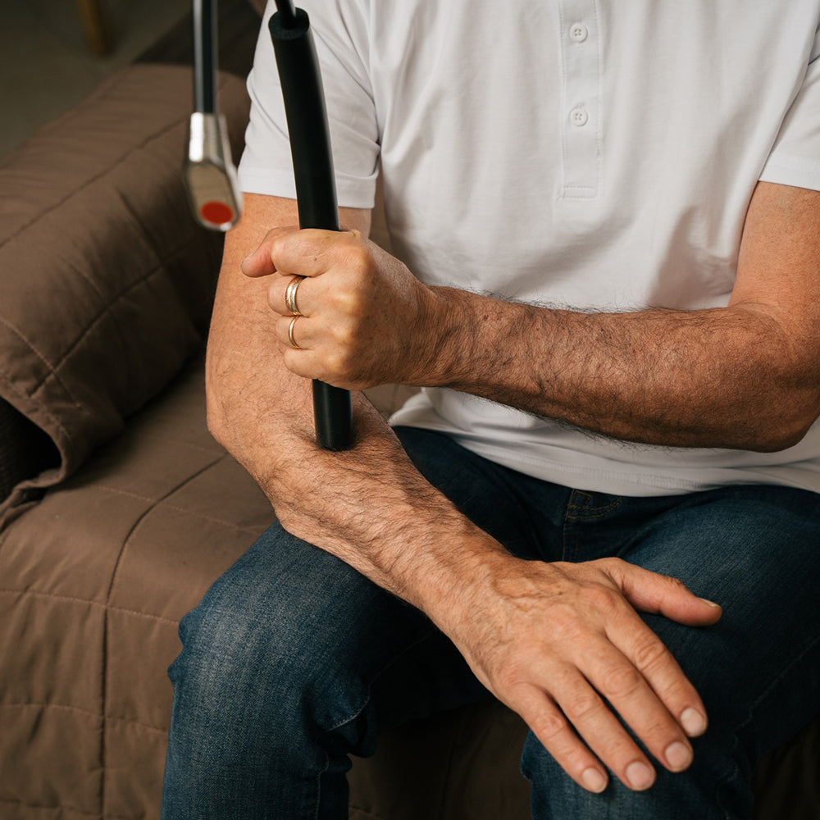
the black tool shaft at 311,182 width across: 2.3 cm
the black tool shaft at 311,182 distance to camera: 88.3 cm
